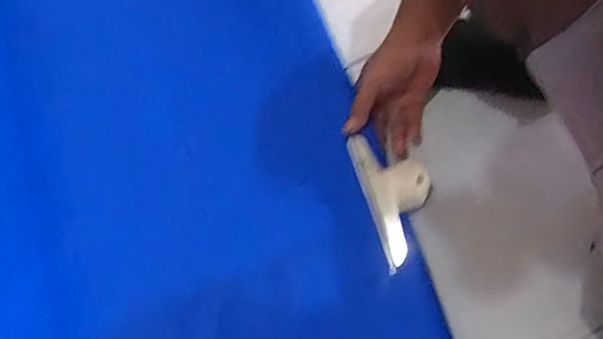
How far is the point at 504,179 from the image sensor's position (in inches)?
24.68

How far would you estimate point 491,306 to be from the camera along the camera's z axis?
23.61 inches

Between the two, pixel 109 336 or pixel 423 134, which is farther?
pixel 109 336

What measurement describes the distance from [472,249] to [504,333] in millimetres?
96

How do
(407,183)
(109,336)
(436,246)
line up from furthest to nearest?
(109,336), (436,246), (407,183)

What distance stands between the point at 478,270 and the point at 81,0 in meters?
0.608

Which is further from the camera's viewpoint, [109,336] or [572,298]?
[109,336]

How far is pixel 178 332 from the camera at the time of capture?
2.845 feet

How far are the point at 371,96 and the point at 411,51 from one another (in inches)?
2.48

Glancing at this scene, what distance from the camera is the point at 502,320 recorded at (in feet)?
1.945

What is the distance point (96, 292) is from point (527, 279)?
651 mm

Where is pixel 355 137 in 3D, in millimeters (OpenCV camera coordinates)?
(60, -35, 588)

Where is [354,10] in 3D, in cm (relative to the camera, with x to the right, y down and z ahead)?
(6.8, -20.4, 68.0)

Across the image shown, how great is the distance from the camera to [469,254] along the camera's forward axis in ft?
2.020

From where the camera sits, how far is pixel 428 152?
2.032 ft

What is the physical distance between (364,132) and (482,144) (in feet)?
0.481

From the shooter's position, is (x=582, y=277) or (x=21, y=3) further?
(x=21, y=3)

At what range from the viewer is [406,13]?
1.835 feet

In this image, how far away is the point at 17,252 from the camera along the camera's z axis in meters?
0.844

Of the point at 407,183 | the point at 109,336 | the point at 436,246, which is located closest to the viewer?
the point at 407,183

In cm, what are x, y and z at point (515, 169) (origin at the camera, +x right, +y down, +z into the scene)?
(25.3, 0.1, 62.7)

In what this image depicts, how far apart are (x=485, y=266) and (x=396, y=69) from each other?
250 millimetres

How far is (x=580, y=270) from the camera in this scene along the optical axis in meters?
0.602
